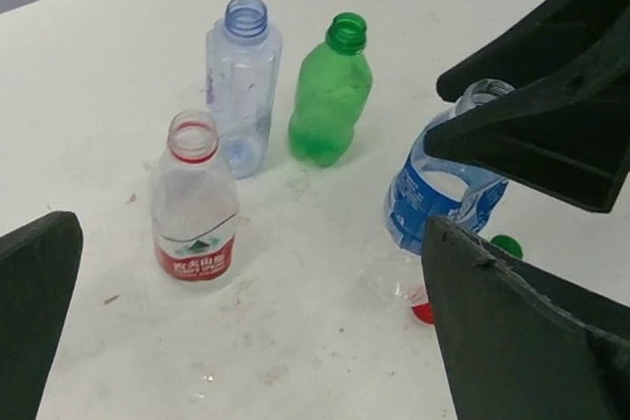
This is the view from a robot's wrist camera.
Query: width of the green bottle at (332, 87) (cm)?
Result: 6 centimeters
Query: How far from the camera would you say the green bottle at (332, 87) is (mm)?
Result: 459 millimeters
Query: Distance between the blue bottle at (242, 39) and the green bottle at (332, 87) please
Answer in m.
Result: 0.09 meters
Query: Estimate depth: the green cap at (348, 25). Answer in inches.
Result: 17 inches
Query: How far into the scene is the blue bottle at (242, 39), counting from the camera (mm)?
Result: 403 millimeters
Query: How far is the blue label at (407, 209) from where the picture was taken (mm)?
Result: 305 millimeters
